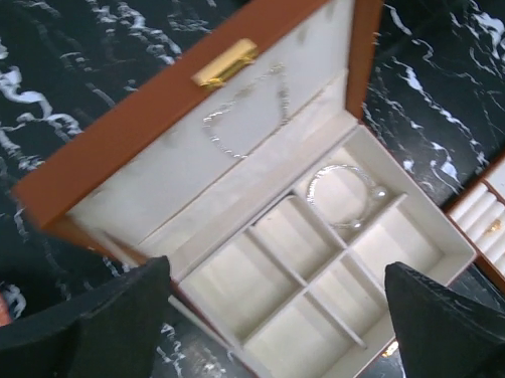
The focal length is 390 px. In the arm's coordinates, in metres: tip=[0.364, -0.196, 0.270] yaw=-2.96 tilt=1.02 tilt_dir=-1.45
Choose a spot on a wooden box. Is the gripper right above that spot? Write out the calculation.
Wooden box: at (255, 180)
Where the gripper would land: (254, 272)
Error right in the picture ≈ -0.004 m
Error up in the picture ≈ 0.078 m
Picture right, in the arm's axes = (cos(yaw), sin(yaw)) = (cos(-2.96), sin(-2.96)) = (-0.984, -0.181)
Picture up, in the arm's axes = (-sin(yaw), cos(yaw)) = (0.181, -0.984)
Move = error right × picture right + error up × picture up = -0.004 × (-0.984, -0.181) + 0.078 × (0.181, -0.984) = (0.018, -0.076) m
Target = tip + move = (0.364, -0.196) + (0.018, -0.076) = (0.382, -0.272) m
Distance to move = √(0.018² + (-0.076)²) = 0.078 m
Lined up (within 0.02 m)? 0.078 ≥ 0.02, so no
